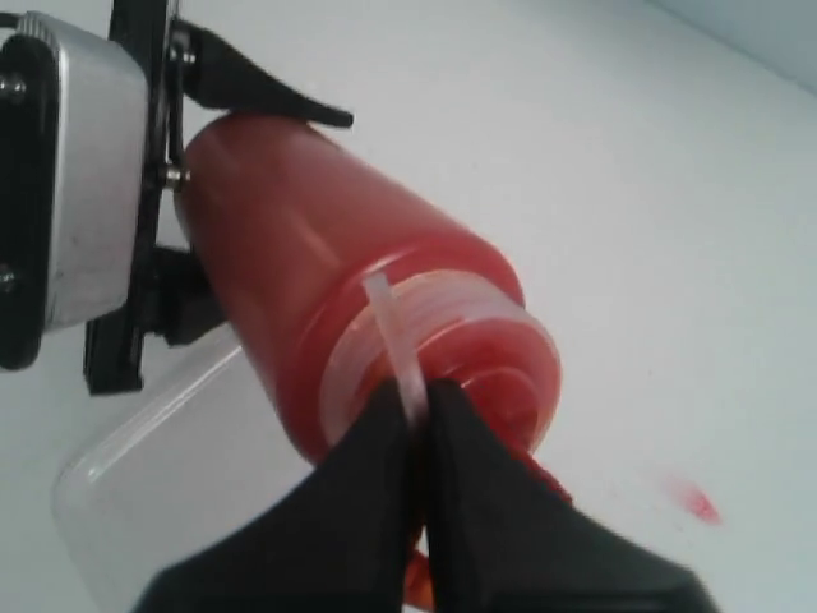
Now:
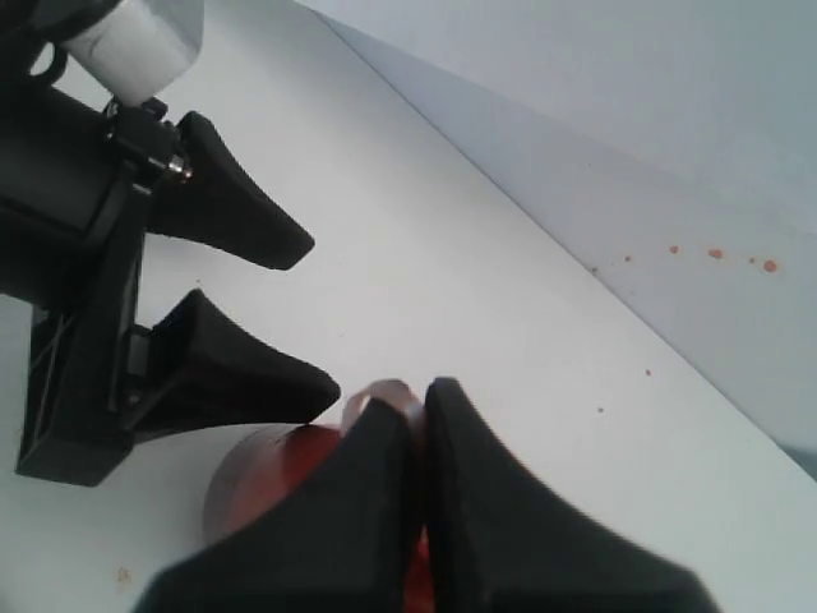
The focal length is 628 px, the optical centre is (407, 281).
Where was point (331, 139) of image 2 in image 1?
[550, 38]
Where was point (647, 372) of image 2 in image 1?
out of view
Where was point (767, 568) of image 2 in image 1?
out of view
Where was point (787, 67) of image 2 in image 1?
out of view
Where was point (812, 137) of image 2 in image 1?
out of view
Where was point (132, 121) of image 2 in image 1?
moved
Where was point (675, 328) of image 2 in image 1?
out of view
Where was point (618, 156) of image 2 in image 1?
out of view
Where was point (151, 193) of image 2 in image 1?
moved
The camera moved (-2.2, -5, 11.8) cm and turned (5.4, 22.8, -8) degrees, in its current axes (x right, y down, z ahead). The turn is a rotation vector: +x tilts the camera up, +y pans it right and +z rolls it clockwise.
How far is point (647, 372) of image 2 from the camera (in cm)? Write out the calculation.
Same point in image 1: out of view, so can't triangulate
Depth by eye: about 40.3 cm
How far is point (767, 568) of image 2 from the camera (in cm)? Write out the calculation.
Same point in image 1: out of view, so can't triangulate
Depth by eye: about 34.2 cm
